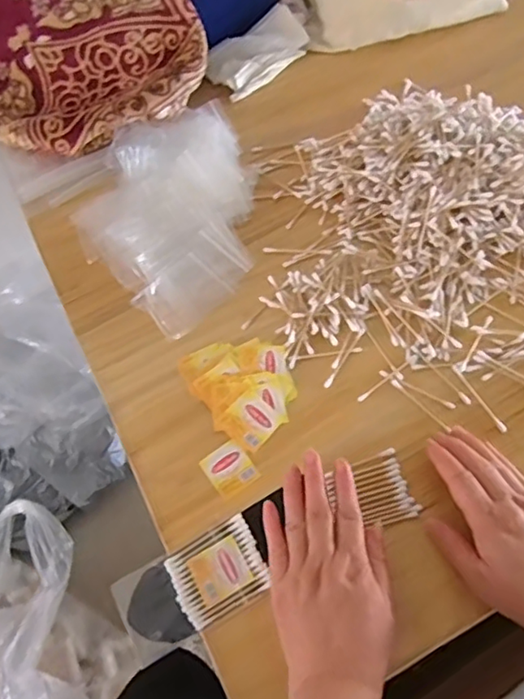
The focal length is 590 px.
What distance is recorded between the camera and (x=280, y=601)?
17.43 inches

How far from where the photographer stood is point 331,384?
0.564m

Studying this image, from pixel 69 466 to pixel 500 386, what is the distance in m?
0.715

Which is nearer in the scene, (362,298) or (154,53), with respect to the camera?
(362,298)

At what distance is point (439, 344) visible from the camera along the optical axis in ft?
1.887

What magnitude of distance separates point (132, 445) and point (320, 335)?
20.6 cm

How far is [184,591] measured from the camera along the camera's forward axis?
18.85 inches

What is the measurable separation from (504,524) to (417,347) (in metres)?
0.182

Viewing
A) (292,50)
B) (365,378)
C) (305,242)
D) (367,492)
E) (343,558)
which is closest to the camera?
(343,558)

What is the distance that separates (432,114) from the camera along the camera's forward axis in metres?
0.628

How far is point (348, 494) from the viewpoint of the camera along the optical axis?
467 mm

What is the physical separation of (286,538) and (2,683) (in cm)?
50.3

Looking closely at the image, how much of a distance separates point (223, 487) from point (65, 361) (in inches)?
14.46

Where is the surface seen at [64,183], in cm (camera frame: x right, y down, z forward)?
(-23.3, -19.7, 67.8)

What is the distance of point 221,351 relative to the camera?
1.884 feet

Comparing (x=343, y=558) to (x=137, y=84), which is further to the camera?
(x=137, y=84)

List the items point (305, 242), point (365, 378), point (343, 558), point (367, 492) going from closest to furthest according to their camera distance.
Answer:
point (343, 558) < point (367, 492) < point (365, 378) < point (305, 242)

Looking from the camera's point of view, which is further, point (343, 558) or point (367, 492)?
point (367, 492)

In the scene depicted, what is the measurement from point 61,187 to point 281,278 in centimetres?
28.8

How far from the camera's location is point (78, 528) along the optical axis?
101.0cm

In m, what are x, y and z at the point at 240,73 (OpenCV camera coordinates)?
(-0.027, -0.347, 0.725)

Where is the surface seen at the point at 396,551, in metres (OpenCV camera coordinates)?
(0.108, 0.163, 0.489)

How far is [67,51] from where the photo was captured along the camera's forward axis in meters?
0.669
